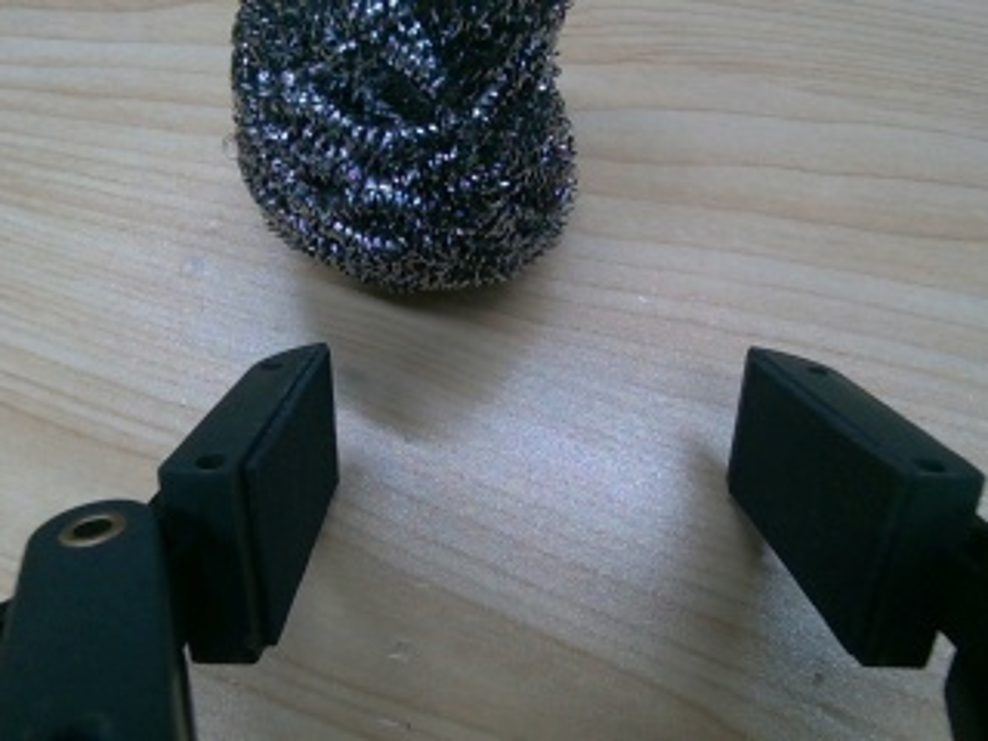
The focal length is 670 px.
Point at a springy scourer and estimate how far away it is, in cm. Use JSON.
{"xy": [406, 131], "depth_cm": 8.9}
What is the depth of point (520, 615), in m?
0.100
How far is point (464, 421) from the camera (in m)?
0.114
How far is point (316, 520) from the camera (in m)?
0.089
